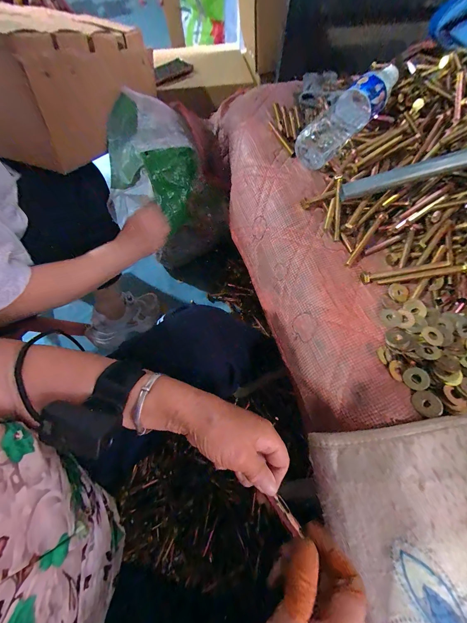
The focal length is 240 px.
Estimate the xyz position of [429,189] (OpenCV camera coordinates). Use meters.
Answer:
(0.300, -0.186, 0.372)

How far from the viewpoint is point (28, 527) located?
187 mm

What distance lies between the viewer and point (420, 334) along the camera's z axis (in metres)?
0.30

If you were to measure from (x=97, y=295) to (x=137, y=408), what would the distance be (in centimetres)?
50.7

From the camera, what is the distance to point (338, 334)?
0.31 metres

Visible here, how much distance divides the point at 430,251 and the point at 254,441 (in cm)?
34.8

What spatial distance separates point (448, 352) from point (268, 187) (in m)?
0.34

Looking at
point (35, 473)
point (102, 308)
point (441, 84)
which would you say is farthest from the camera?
point (102, 308)

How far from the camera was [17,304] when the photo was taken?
343 millimetres

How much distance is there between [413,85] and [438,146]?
14.0 cm

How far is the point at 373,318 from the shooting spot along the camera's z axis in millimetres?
315

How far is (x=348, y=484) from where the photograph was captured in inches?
9.81

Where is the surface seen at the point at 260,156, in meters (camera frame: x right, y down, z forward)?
(0.047, -0.273, 0.429)

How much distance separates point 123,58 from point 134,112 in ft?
0.38

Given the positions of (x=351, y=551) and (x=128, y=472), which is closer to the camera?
(x=351, y=551)

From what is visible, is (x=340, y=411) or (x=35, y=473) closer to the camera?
(x=35, y=473)

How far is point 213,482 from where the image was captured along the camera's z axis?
1.992 feet

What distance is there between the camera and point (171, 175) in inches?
22.20

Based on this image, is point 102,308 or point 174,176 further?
point 102,308

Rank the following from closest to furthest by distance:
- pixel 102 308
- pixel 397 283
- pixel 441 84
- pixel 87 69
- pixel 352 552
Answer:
pixel 352 552, pixel 397 283, pixel 441 84, pixel 87 69, pixel 102 308

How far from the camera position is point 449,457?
0.24 meters

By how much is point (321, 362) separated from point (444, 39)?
2.082 ft

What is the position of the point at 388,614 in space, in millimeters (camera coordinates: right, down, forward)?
(134, 263, 211)
